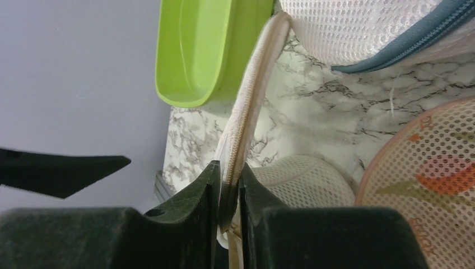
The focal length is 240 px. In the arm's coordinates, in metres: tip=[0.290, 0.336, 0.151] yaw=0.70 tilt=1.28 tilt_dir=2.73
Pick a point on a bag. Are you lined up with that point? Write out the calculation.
Bag: pixel (362, 36)
Going straight down, the gripper lands at: (353, 168)
Offset right in the picture ≈ 0.073 m
Offset up in the picture ≈ 0.060 m
Picture right, in the arm's axes = (cos(yaw), sin(yaw)) = (cos(0.70), sin(0.70)) = (0.765, 0.644)
Picture up, in the arm's axes = (-sin(yaw), cos(yaw)) = (-0.644, 0.765)
Move = offset right × picture right + offset up × picture up = 0.073 × (0.765, 0.644) + 0.060 × (-0.644, 0.765) = (0.017, 0.093) m
New position = tip + move = (0.290, 0.336) + (0.017, 0.093) = (0.307, 0.429) m
Length of the move = √(0.017² + 0.093²) = 0.095 m
Lined up (within 0.02 m)? 0.095 ≥ 0.02, so no
